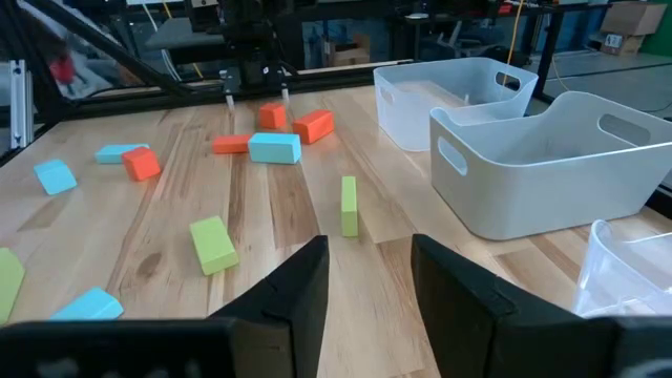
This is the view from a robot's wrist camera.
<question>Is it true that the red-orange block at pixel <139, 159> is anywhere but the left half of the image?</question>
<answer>No.</answer>
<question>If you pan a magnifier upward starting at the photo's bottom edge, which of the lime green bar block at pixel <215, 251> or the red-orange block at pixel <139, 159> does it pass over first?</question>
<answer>The lime green bar block.</answer>
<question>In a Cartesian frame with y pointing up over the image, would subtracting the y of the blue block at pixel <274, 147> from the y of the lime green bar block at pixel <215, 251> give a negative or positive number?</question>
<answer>Negative.</answer>
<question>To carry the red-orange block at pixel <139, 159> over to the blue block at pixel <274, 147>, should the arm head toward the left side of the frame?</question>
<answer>No.</answer>
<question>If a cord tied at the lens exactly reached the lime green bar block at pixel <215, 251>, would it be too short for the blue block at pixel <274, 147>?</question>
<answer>Yes.</answer>
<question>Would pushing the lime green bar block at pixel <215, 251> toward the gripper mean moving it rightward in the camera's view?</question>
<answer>Yes.</answer>
